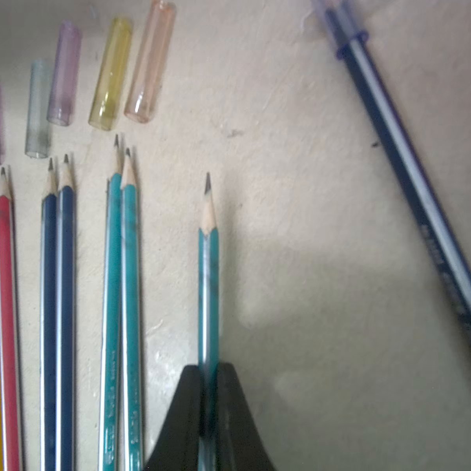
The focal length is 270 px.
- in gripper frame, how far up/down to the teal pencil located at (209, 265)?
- up: 0.032 m
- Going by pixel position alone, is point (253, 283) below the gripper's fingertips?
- no
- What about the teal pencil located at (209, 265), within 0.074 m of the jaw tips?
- yes
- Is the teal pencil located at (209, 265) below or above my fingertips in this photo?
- above
